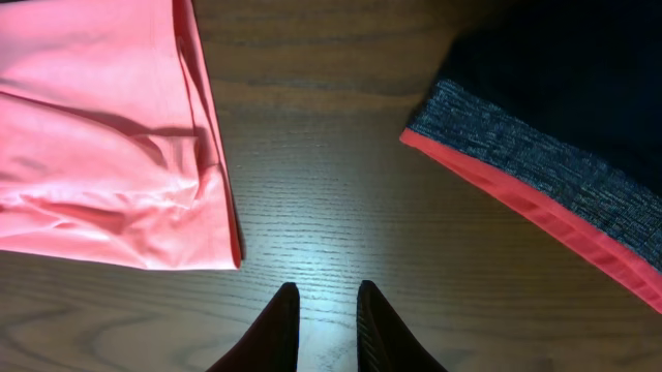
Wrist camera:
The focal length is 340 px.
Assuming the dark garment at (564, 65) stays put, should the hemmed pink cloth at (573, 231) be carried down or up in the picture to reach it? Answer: up
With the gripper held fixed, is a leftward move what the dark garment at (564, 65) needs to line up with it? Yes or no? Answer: yes
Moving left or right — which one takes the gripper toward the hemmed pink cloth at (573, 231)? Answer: right
